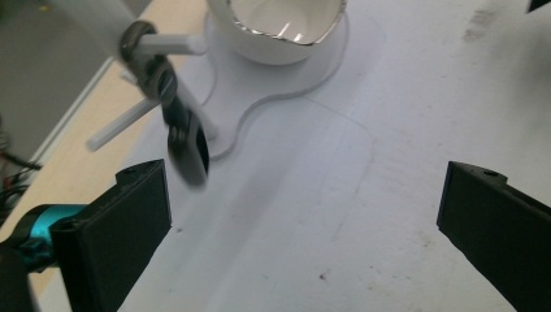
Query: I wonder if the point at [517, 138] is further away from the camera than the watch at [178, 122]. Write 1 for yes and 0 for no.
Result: 1
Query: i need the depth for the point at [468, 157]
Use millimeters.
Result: Looks like 310 millimeters.
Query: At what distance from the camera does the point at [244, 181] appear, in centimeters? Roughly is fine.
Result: The depth is 30 centimeters.
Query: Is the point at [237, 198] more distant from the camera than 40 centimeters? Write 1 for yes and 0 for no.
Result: 0
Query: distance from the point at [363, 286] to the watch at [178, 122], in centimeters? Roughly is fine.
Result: approx 24 centimeters
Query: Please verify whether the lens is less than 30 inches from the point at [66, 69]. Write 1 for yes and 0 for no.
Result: 0
